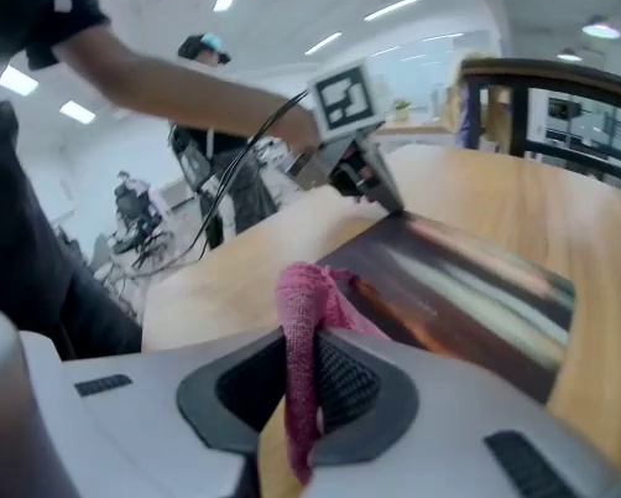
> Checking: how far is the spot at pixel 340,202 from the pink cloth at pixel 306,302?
Somewhere around 26.1 cm.
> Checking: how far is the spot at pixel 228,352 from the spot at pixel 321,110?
Somewhere around 22.9 cm.
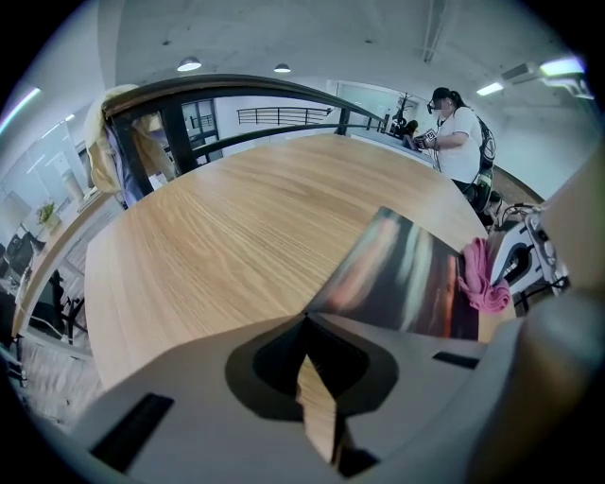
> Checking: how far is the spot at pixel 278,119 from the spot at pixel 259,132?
Somewhere around 570.9 cm.
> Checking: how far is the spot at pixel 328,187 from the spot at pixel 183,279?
Somewhere around 25.9 cm.
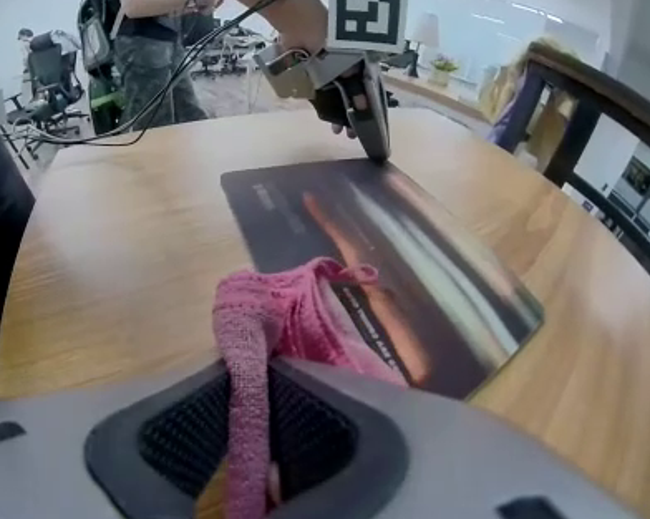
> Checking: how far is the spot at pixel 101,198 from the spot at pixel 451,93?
Somewhere around 135.1 cm.
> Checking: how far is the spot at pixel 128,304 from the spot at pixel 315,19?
Somewhere around 28.0 cm.
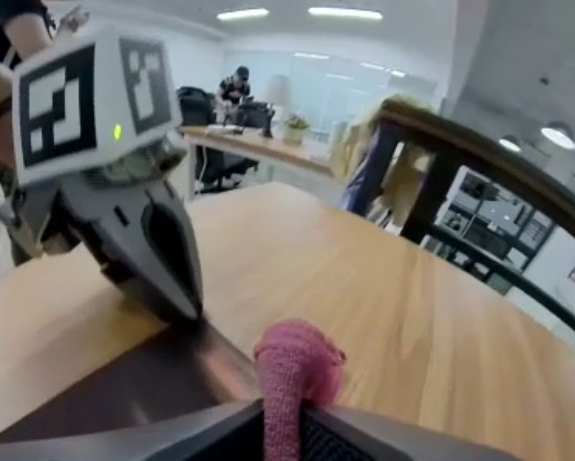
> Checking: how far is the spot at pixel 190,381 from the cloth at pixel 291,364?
Somewhere around 9.1 cm.
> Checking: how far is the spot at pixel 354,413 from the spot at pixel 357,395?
Somewhere around 8.7 cm.
